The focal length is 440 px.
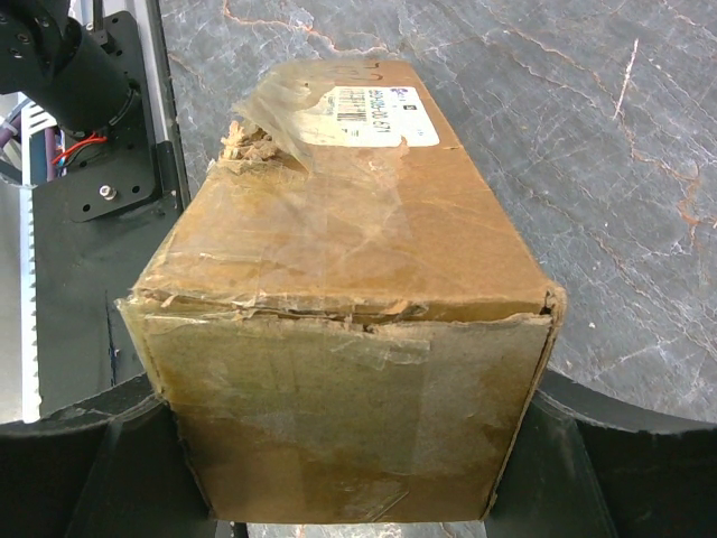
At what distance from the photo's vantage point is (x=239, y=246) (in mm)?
81

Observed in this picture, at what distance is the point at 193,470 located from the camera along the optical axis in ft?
0.310

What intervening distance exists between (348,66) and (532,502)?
0.216 m

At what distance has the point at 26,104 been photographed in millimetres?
380

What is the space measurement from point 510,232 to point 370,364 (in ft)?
0.129

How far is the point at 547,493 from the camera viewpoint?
7.7 centimetres

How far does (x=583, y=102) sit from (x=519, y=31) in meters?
0.075

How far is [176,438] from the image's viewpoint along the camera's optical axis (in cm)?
8.7

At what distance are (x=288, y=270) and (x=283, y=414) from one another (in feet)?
0.090

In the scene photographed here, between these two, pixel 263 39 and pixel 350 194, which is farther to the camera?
pixel 263 39

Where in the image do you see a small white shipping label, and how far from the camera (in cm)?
(381,116), 15.7 cm

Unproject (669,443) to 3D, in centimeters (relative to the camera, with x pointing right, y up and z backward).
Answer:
(3.4, -1.9, -4.7)

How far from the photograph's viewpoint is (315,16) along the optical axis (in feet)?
1.167

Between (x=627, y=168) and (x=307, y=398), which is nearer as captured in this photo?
(x=307, y=398)

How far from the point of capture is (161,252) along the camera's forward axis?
78mm

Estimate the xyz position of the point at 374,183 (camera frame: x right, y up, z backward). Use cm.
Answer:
(0.5, 2.2, -11.0)

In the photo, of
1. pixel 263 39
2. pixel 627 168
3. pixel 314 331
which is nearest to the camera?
pixel 314 331

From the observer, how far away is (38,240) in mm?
325
